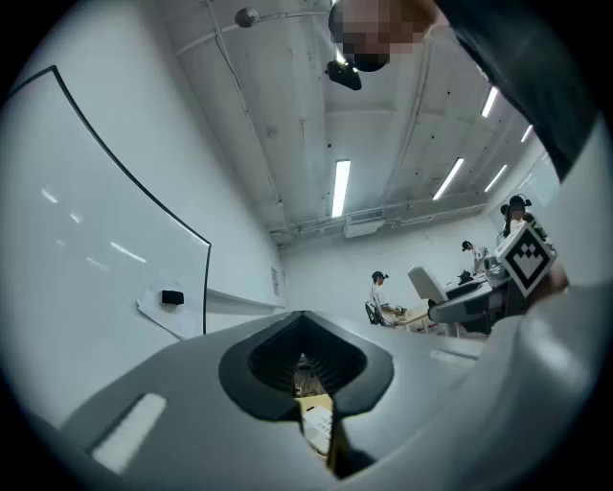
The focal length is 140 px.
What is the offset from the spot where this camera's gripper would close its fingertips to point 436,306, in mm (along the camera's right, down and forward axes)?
(215, 53, 78)

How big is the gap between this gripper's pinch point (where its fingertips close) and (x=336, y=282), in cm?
339.5

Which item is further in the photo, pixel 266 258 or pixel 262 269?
pixel 266 258

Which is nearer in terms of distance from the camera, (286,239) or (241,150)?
(241,150)

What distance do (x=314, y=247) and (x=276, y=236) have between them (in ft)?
3.391

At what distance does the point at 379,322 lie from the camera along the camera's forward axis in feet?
6.501

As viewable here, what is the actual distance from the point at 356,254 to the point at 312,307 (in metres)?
1.689

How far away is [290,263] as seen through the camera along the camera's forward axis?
3.632m

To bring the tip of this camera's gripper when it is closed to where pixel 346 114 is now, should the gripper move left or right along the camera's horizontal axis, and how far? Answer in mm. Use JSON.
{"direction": "right", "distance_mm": 564}

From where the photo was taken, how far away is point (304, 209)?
310.4 cm

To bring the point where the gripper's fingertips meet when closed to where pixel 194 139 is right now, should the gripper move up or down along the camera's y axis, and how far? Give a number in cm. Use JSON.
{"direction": "up", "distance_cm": 102.2}

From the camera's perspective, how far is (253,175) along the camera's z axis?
6.630ft

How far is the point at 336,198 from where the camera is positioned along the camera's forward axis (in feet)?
7.651

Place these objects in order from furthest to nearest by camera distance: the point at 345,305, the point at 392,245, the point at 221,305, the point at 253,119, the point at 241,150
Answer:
1. the point at 392,245
2. the point at 345,305
3. the point at 241,150
4. the point at 253,119
5. the point at 221,305

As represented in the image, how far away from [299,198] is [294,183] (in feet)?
1.256

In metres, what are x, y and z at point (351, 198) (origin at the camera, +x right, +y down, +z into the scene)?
(1.011, -1.057, 3.117)

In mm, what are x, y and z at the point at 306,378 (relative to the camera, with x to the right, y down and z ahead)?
(-5, 2447, 2098)

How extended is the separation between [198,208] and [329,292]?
300.1 centimetres

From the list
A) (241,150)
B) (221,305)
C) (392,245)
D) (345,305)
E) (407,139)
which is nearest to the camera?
(221,305)

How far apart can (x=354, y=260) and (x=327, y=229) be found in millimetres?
1086

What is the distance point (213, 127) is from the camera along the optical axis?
1280mm

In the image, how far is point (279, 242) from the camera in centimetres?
362.0

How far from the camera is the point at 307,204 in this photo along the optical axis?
3.007 metres

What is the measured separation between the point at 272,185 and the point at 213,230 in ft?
3.898

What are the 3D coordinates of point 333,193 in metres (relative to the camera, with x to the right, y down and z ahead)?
(0.442, -0.830, 2.239)

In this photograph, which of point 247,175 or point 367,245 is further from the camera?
point 367,245

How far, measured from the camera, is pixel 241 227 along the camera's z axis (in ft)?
5.902
